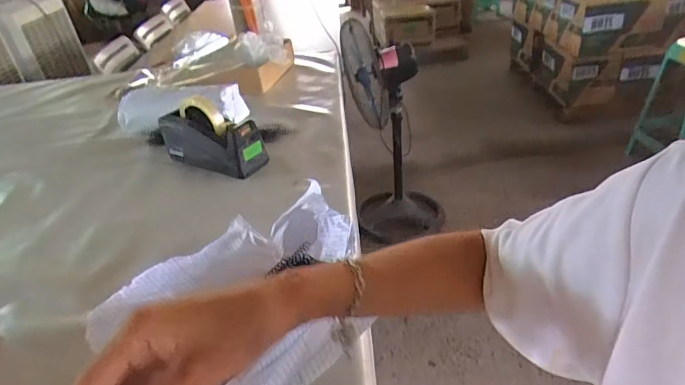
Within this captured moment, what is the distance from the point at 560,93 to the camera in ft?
6.66

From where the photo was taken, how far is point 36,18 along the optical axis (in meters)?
1.93

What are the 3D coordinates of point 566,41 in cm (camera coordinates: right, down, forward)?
(96.4, -65.1, 189.9)

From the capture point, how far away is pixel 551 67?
2069mm

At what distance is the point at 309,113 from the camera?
39.93 inches

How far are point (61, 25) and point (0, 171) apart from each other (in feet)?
4.54

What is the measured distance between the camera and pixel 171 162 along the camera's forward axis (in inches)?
34.98

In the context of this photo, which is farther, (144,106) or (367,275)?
(144,106)

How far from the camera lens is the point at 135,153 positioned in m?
0.94

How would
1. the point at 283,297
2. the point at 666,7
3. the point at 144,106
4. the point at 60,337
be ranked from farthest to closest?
the point at 666,7, the point at 144,106, the point at 60,337, the point at 283,297

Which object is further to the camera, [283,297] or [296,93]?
[296,93]

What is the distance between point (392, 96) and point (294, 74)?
1.656ft

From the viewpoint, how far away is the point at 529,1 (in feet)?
6.92

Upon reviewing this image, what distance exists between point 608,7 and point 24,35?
234.7 cm

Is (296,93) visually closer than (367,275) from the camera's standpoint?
No

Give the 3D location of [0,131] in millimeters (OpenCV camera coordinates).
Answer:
(-776, -139, 1077)

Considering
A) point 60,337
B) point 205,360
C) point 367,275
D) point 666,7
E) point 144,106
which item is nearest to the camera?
point 205,360

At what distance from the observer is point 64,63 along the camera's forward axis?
204.6cm

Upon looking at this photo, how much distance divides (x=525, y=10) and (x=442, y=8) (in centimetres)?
67.4

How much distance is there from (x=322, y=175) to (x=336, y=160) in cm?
5.2

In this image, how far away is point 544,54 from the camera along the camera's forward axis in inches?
81.72

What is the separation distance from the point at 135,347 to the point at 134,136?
814mm

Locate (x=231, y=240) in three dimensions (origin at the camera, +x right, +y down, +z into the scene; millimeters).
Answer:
(-150, 65, 628)
